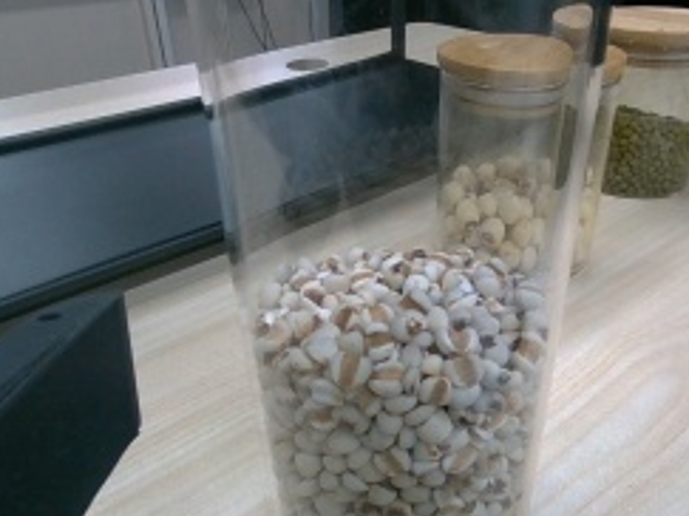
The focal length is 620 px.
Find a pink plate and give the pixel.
pink plate not found

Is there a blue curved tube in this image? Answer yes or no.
no

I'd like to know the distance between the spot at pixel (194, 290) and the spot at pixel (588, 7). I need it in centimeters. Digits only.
23

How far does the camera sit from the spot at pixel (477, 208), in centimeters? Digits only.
10

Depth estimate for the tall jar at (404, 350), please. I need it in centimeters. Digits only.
11

